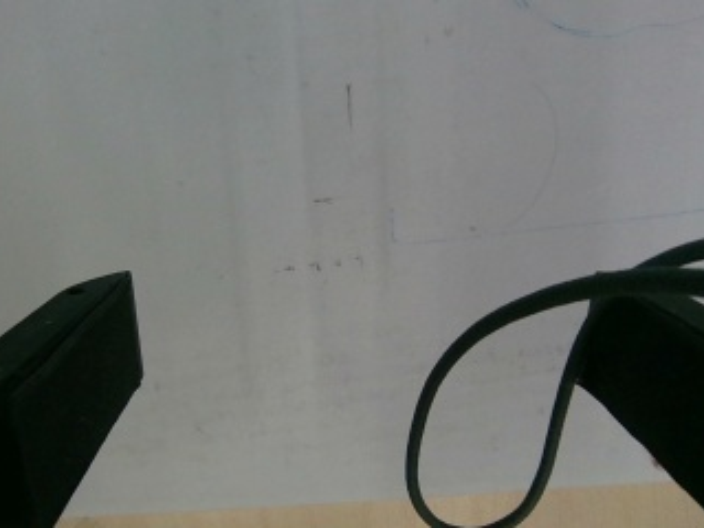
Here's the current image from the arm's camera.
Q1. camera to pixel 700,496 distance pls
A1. 7.3cm

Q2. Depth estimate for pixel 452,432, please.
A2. 22.0cm

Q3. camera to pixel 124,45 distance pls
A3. 18.0cm

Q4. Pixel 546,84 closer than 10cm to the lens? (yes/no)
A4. no

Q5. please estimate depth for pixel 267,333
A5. 20.7cm

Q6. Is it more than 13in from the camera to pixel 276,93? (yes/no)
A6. no

